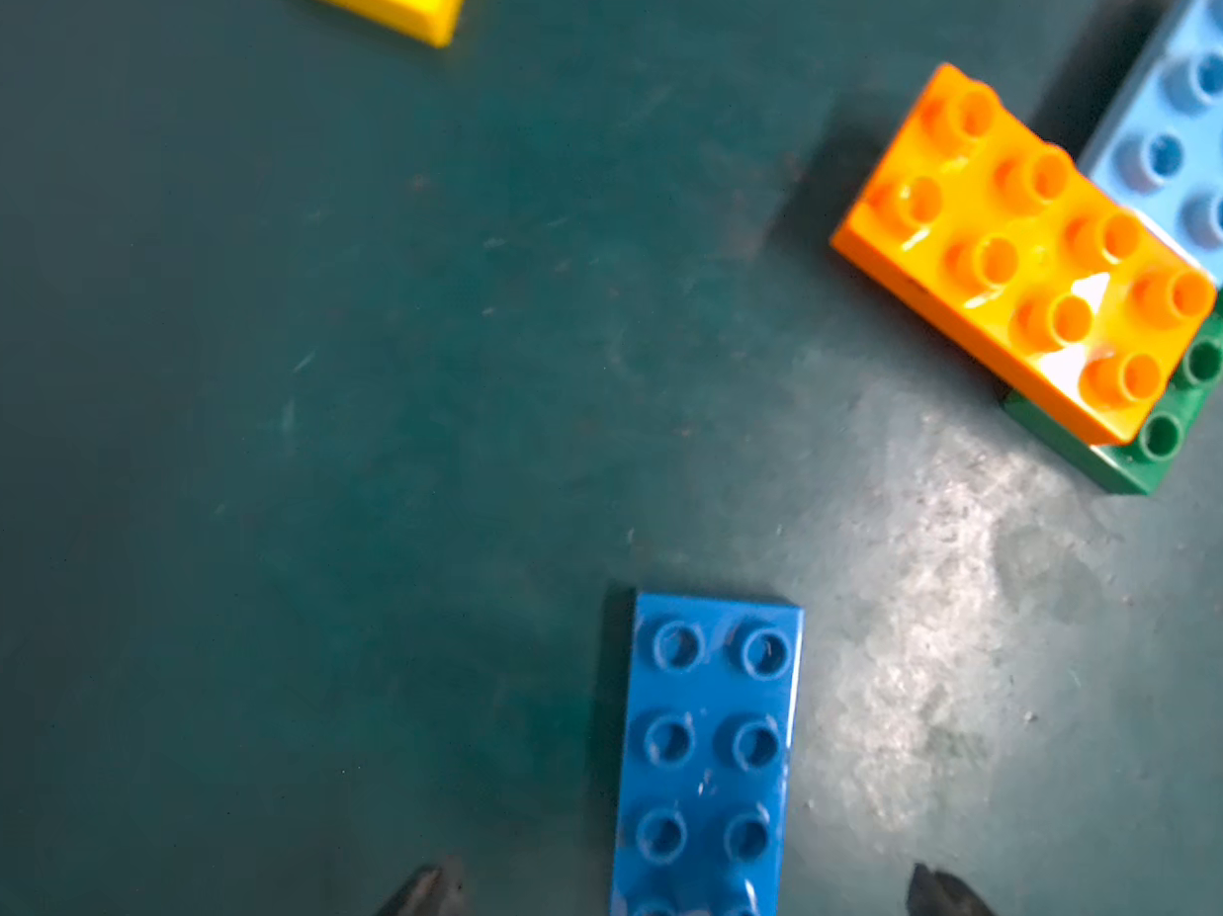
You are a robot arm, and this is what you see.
1. How much does the orange brick measure along its longest side?
About 0.062 meters.
2. What's the camera depth reading for the orange brick?
About 0.116 meters.
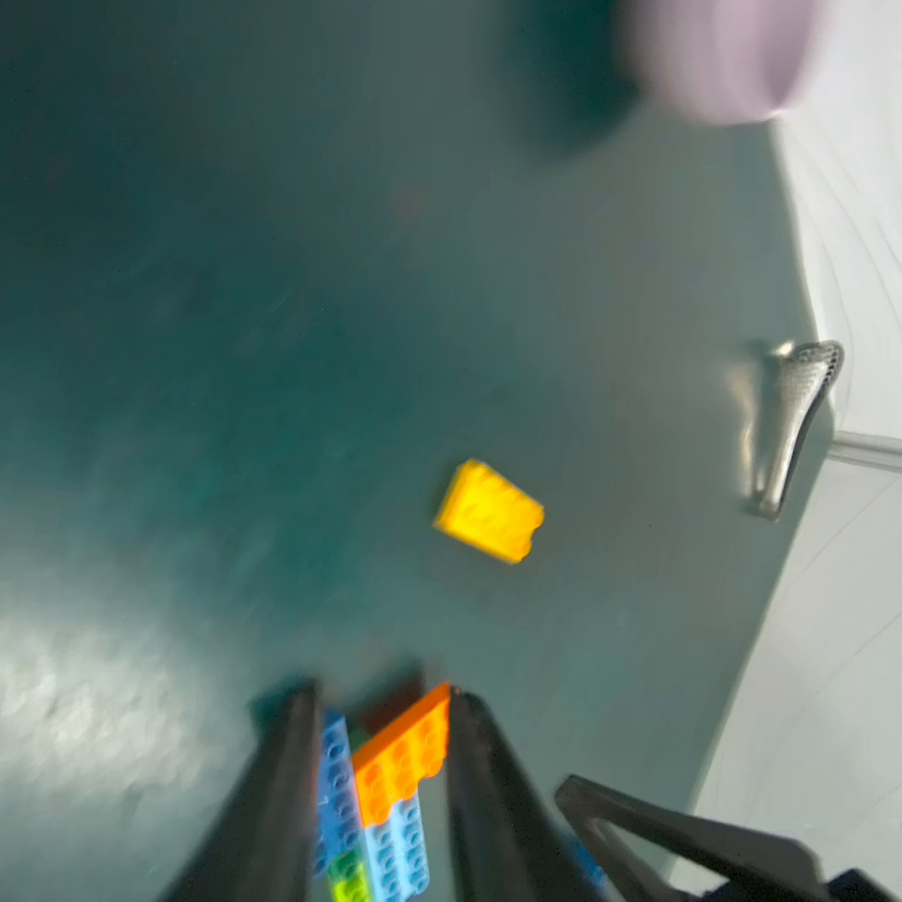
3. What's the camera depth reading for the yellow studded plastic brick near (492,515)?
About 0.259 meters.
